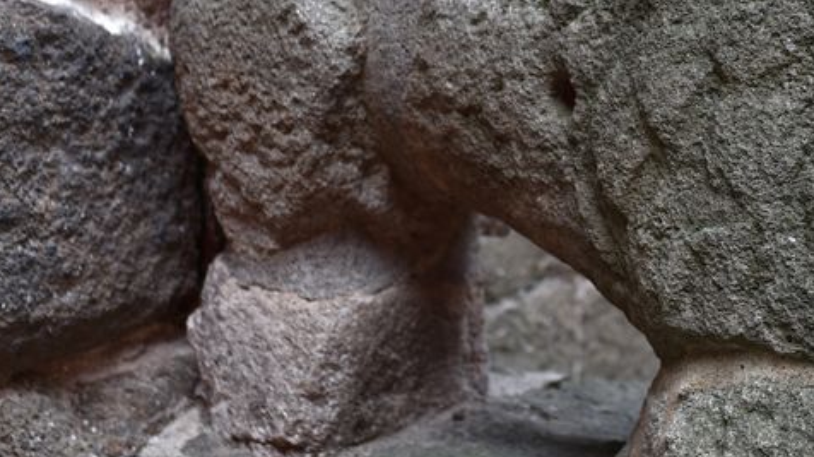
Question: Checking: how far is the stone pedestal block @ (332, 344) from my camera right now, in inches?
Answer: The camera is 61.6 inches from the stone pedestal block @ (332, 344).

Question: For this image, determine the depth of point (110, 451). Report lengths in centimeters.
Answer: Maybe 162.0 centimeters.

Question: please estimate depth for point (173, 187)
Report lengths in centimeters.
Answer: It's about 166.0 centimeters away.

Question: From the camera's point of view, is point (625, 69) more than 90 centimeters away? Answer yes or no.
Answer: Yes.

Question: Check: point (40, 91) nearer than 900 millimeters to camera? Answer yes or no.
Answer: No.

